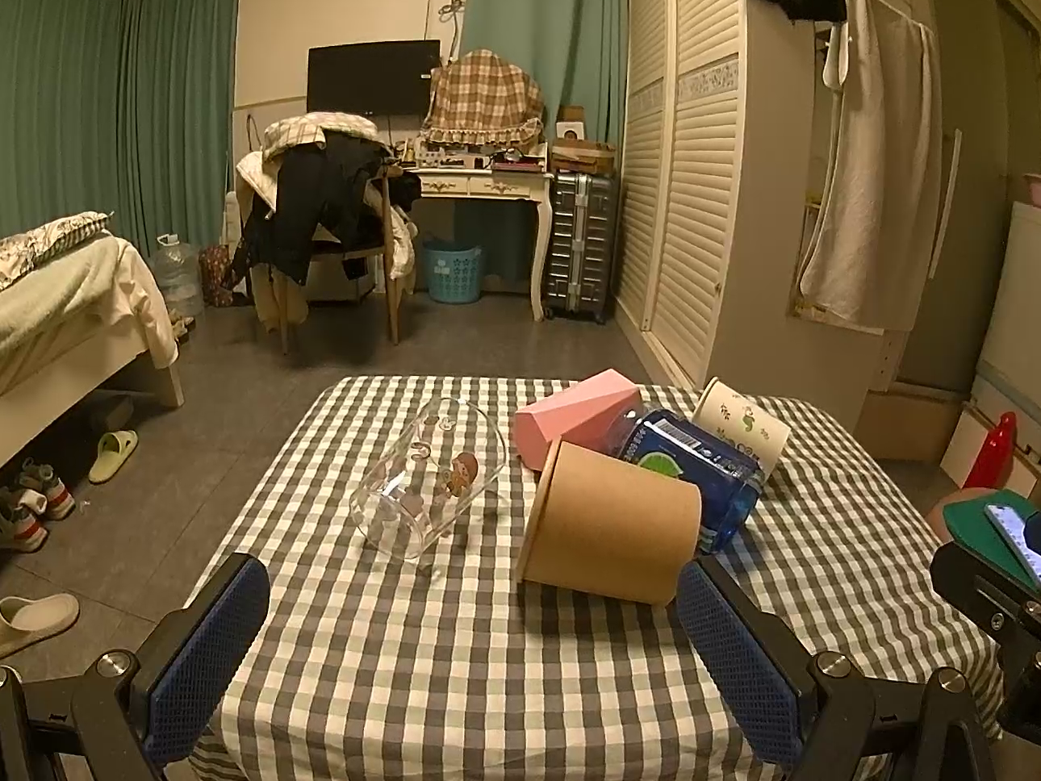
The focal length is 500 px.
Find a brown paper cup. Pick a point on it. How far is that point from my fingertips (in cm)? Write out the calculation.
Where the fingertips would meet: pixel (471, 547), depth ≈ 13.1 cm
Brown paper cup: pixel (613, 529), depth ≈ 23.9 cm
Forward = object depth - fingertip depth = 23.9 - 13.1 = 10.8 cm
Right of the fingertips ≈ 7.1 cm
Down from the fingertips ≈ 2.2 cm
Total distance = sqrt(forward^2 + right^2 + down^2) = sqrt(10.8^2 + 7.1^2 + 2.2^2) = 13.1 cm
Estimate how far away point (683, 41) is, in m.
1.339
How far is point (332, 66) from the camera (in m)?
2.168
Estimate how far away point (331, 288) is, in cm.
231.6
